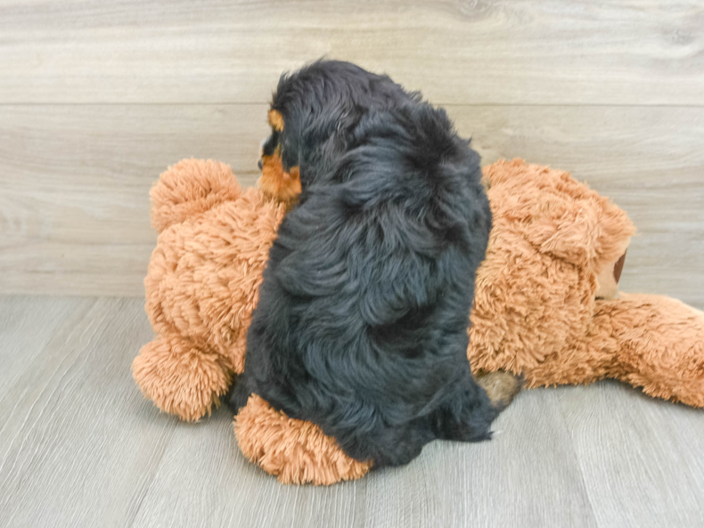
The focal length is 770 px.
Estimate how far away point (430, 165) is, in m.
0.493
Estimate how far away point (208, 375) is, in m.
0.579
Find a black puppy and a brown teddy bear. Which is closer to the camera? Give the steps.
Black puppy: at (369, 267), depth: about 48.3 cm
Brown teddy bear: at (506, 328), depth: about 57.9 cm
Depths: 48.3 < 57.9
Closer to the camera: black puppy
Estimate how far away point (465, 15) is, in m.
0.641
